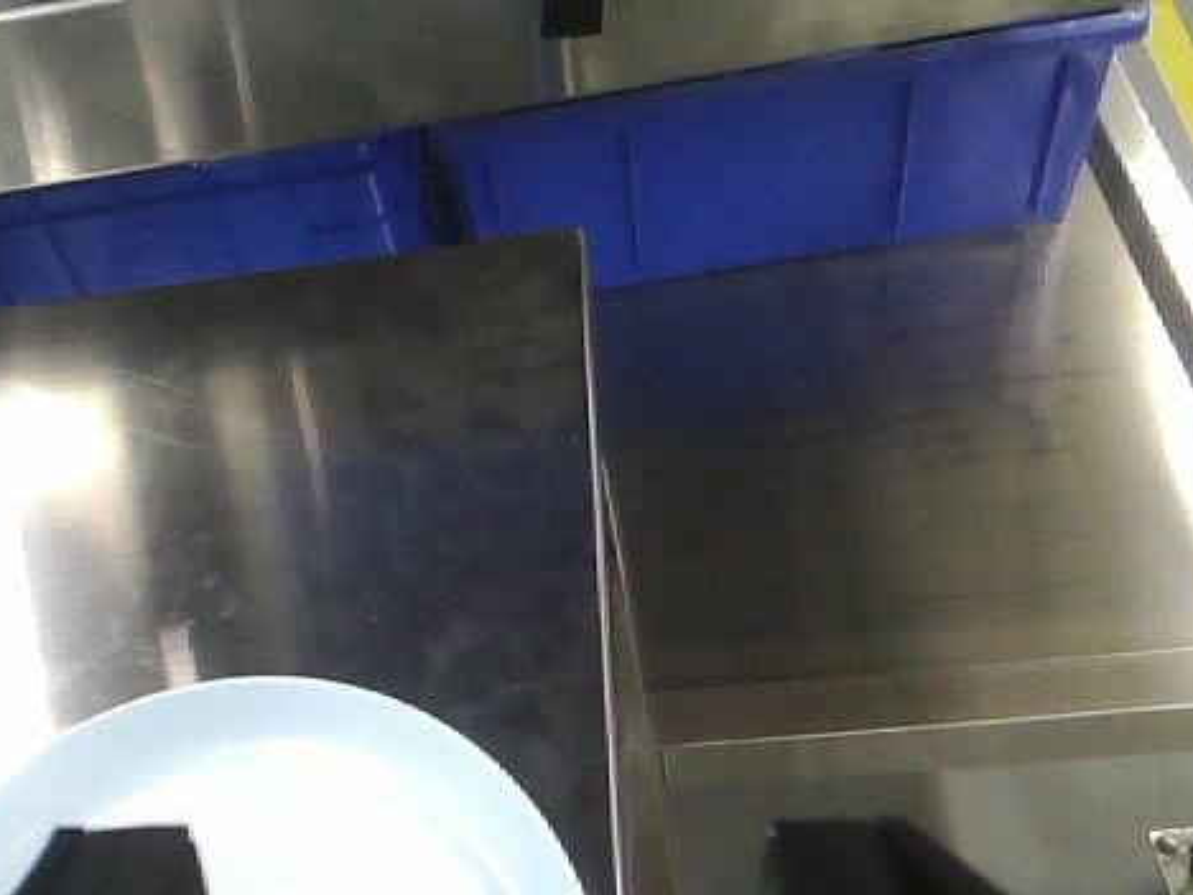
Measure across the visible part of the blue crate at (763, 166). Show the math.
Actual size ≈ 45.7 cm
Endpoints: (458, 217), (1095, 112)
Size in pixels = √((1095 − 458)² + (217 − 112)²) = 646 px
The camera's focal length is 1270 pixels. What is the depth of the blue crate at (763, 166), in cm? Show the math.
Depth = focal length × actual size ÷ size in pixels = 1270 × 45.7 ÷ 646 = 89.8 cm
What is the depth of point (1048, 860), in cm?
103.6
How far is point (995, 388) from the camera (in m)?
0.898
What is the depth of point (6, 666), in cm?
37.0
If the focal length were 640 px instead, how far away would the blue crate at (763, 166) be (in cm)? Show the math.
Depth = focal length × actual size ÷ size in pixels = 640 × 45.7 ÷ 646 = 45.3 cm
